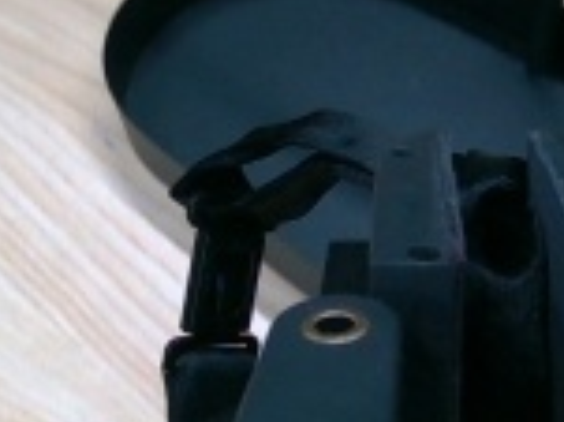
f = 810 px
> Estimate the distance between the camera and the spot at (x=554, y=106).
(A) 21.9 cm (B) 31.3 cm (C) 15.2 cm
B
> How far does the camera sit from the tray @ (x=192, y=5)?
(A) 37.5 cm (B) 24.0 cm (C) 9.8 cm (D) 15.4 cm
A
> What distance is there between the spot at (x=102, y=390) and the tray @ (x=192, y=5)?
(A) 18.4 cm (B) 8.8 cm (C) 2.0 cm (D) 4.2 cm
A
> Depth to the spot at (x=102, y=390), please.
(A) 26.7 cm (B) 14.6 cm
A
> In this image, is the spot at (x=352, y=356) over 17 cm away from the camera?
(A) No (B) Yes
A
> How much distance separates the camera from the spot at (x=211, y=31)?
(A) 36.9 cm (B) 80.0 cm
A
